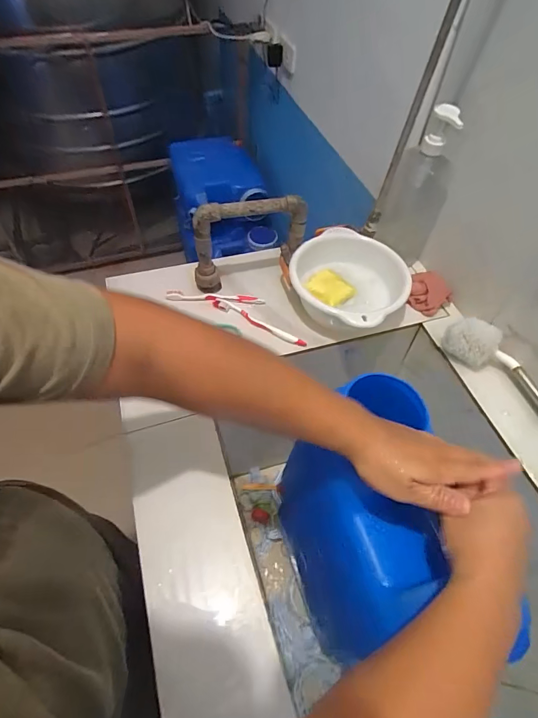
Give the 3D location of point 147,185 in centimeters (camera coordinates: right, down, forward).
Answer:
(-55.1, -78.8, 175.9)

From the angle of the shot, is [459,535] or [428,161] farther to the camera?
[428,161]

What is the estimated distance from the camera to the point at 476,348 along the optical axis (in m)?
0.619

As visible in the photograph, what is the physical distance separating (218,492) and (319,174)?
1.269 meters

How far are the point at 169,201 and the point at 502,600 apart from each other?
1867 millimetres

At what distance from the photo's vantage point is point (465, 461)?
1.302 feet

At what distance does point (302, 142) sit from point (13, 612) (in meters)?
1.468

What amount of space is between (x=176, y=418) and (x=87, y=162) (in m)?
1.524

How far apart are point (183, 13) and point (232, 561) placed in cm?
181.7

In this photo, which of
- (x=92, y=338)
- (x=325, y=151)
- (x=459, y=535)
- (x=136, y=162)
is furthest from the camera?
(x=136, y=162)

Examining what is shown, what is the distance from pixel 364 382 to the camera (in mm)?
517

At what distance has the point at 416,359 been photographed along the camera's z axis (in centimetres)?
74.5

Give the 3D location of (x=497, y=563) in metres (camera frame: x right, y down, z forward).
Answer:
(0.189, 0.169, 0.320)

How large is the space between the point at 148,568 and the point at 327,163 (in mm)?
1354

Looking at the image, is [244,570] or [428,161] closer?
[244,570]

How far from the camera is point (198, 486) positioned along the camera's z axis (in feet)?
1.720

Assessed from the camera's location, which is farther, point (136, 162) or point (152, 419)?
point (136, 162)

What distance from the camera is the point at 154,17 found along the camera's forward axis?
1.464m

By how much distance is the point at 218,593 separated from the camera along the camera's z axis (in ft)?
1.538

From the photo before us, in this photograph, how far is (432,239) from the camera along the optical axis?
28.94 inches

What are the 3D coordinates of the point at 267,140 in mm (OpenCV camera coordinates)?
(-5, -846, 1495)

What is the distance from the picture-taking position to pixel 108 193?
1.708 metres

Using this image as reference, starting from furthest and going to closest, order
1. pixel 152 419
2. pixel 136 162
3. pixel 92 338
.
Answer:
pixel 136 162 > pixel 152 419 > pixel 92 338
